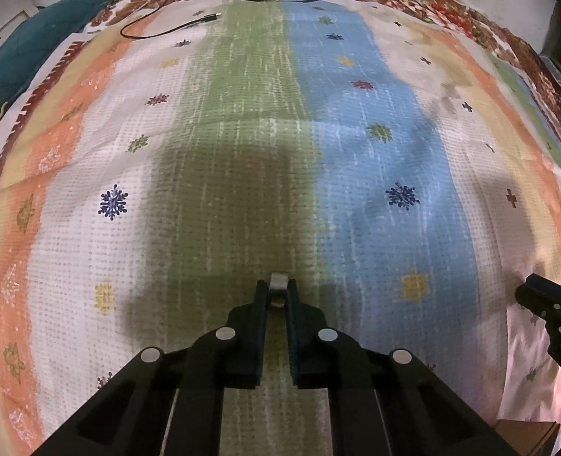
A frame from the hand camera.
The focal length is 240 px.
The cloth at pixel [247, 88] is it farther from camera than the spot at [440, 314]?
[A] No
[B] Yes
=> B
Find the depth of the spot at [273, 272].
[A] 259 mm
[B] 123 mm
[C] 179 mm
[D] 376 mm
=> B
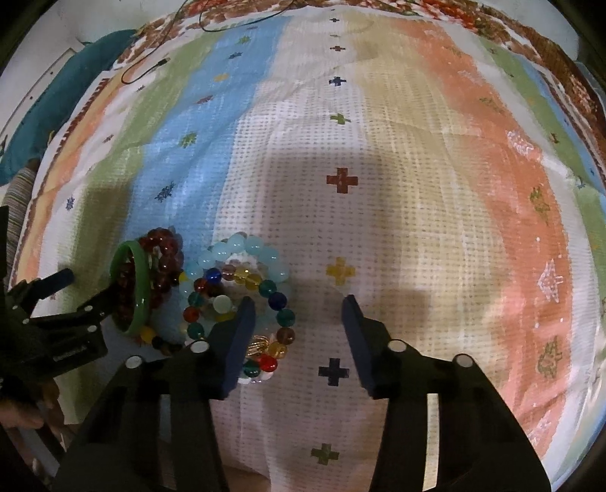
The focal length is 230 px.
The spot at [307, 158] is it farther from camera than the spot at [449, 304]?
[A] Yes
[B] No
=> A
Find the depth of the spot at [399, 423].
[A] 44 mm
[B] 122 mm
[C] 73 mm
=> A
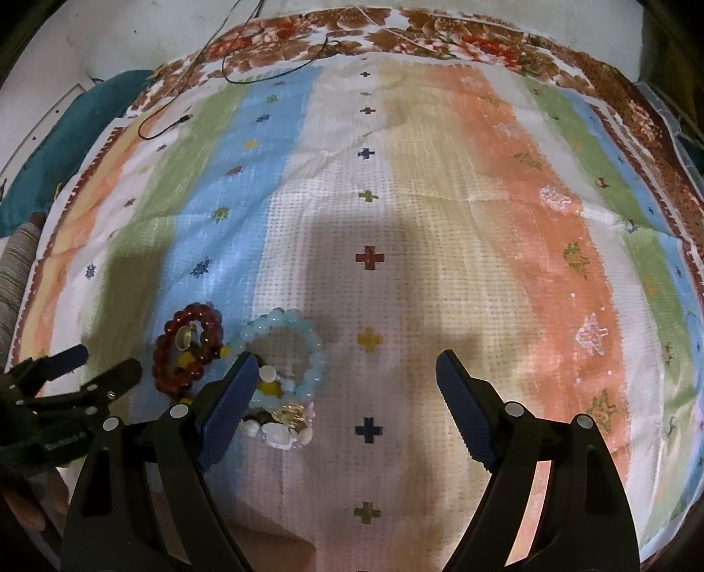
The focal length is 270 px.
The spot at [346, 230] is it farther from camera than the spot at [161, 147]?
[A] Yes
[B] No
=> B
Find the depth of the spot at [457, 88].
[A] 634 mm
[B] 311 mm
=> B
